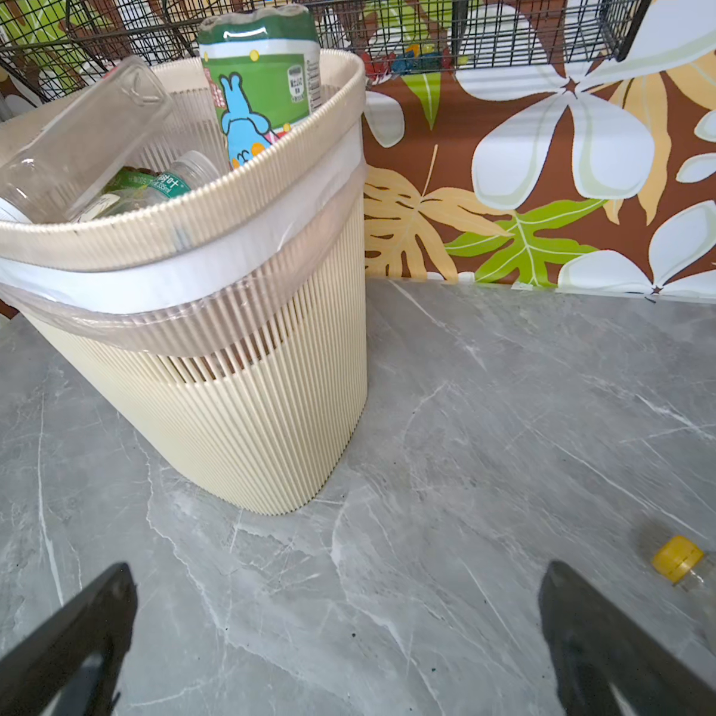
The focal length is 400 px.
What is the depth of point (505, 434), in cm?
40.5
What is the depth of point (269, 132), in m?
0.233
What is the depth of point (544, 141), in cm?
44.9
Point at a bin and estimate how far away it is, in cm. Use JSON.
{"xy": [200, 299], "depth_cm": 19.1}
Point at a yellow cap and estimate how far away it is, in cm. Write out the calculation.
Position in the image: (678, 555)
Edge pixels: (661, 574), (692, 542)
Size in pixels = √((692 - 661)² + (574 - 542)²) = 45 px
True size ≈ 2.9 cm
Depth = focal length · true size / size in pixels = 400 · 2.9 / 45 = 25.8 cm
